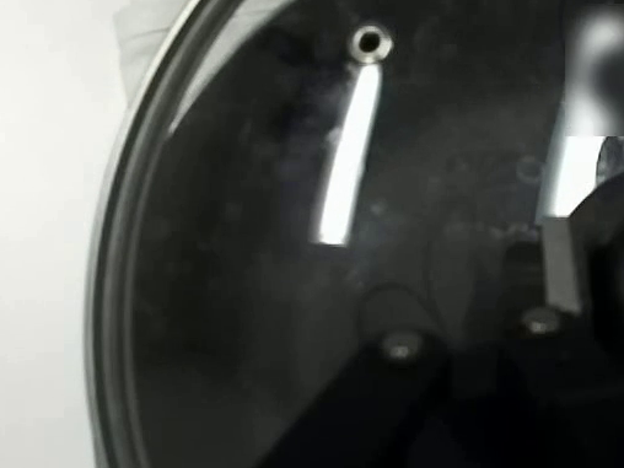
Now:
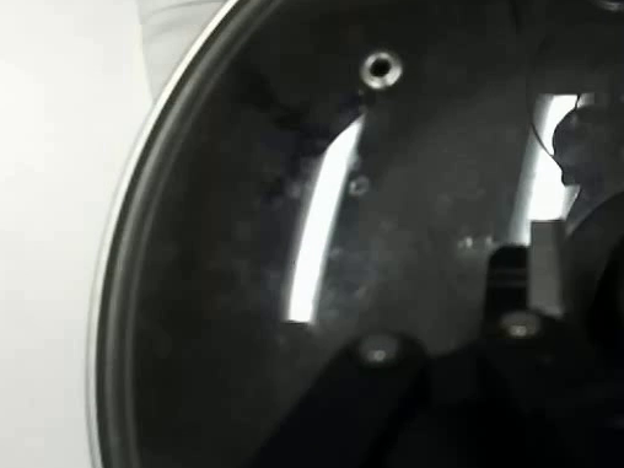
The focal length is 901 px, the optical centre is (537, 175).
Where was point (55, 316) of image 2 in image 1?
[37, 319]
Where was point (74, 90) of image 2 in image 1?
[55, 102]
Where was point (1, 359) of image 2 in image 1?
out of view
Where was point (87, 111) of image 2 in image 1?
[68, 122]
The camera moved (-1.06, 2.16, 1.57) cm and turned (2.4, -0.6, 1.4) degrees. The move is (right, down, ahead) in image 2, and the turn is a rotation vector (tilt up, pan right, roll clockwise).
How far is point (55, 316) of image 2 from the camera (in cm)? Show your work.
Same point in image 1: (37, 319)
Lens distortion: small
With the camera's turn undone = (37, 319) rotated by (-2.4, 0.6, -1.4) degrees = (50, 369)
Shift in y = 369 - 316 = 53 px
Pixels from centre = 369 - 175 = 194 px
Depth = (focal length * move down - pixels from centre * move ahead) / shift = (901 * 2.16 - 194 * 1.57) / 53 = (1946.16 - 304.58) / 53 = 1641.58 / 53 = 31.0 cm
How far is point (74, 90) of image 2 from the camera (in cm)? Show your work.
Same point in image 1: (55, 102)
Lens distortion: small
With the camera's turn undone = (55, 102) rotated by (-2.4, 0.6, -1.4) degrees = (67, 152)
Shift in y = 152 - 90 = 62 px
Pixels from centre = 152 - 175 = -23 px
Depth = (focal length * move down - pixels from centre * move ahead) / shift = (901 * 2.16 - (-23) * 1.57) / 62 = (1946.16 - (-36.11)) / 62 = 1982.27 / 62 = 32.0 cm
